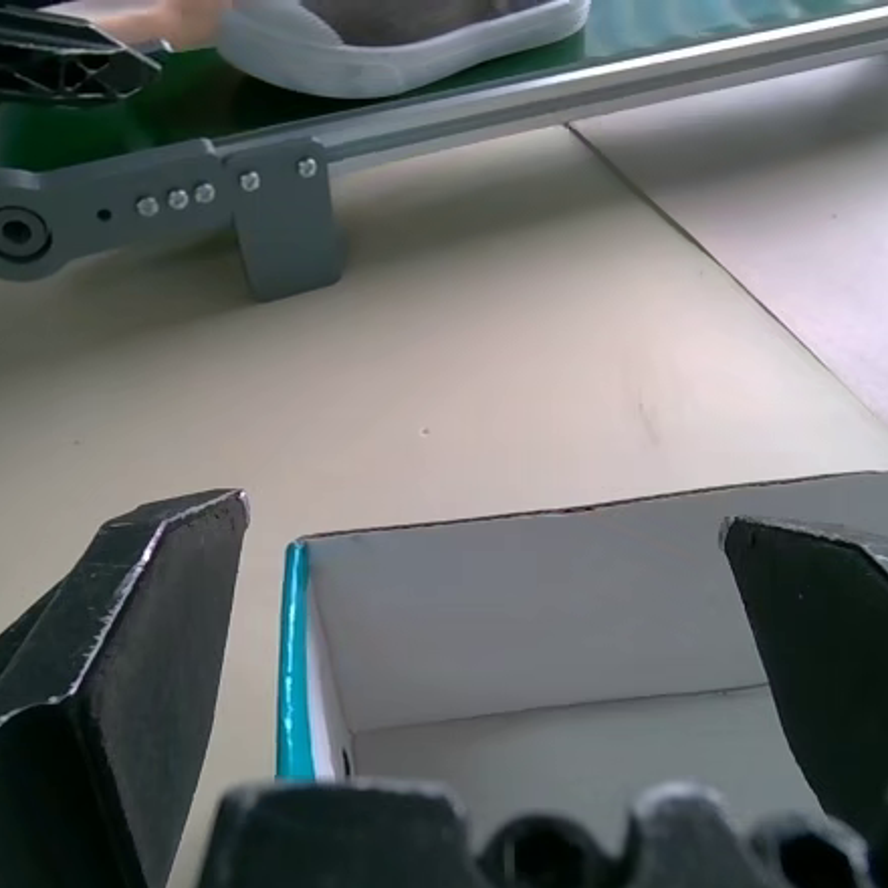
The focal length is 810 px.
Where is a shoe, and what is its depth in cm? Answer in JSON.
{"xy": [329, 49], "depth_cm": 28.5}
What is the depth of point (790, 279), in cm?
34.3
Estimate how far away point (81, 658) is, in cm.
6.0
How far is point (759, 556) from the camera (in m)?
0.10
